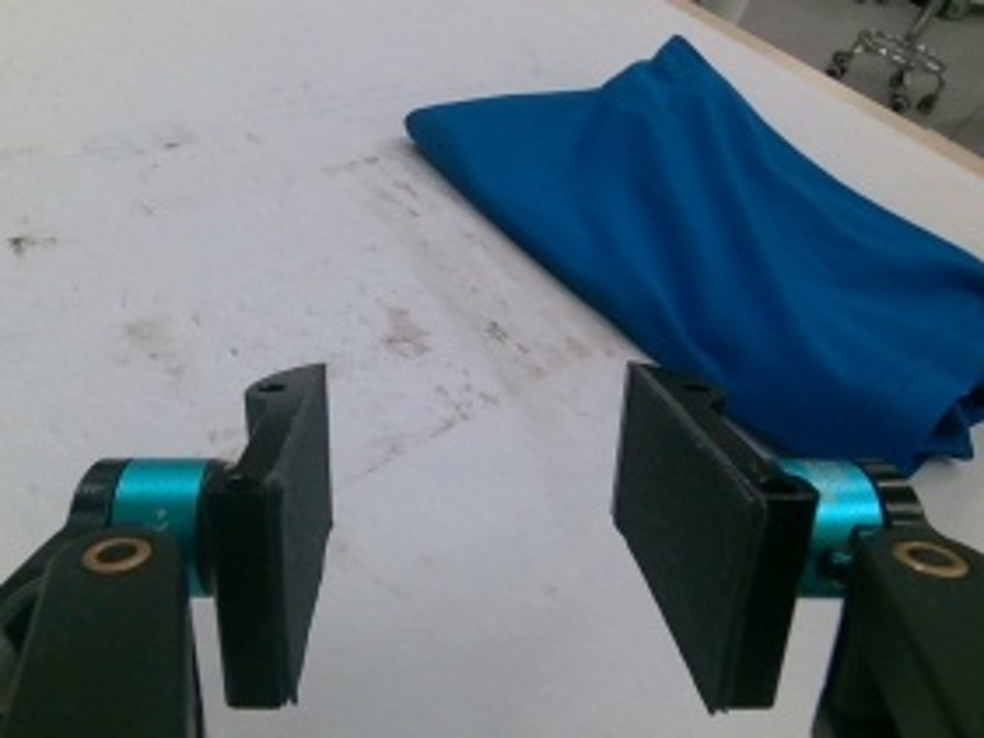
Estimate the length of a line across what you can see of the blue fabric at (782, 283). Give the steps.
Actual size ~ 21.8 cm
Opposite edges: (527, 94), (971, 424)
Size in pixels = sqrt((971 - 527)**2 + (424 - 94)**2) = 553 px
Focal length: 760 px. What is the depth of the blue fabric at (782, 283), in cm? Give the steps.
Distance = focal length * actual size / size in pixels = 760 * 21.8 / 553 = 30.0 cm
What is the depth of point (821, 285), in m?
0.308
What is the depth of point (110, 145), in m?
0.267
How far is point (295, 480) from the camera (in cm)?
8.8
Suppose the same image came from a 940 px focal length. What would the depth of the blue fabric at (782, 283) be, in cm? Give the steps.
Distance = focal length * actual size / size in pixels = 940 * 21.8 / 553 = 37.1 cm
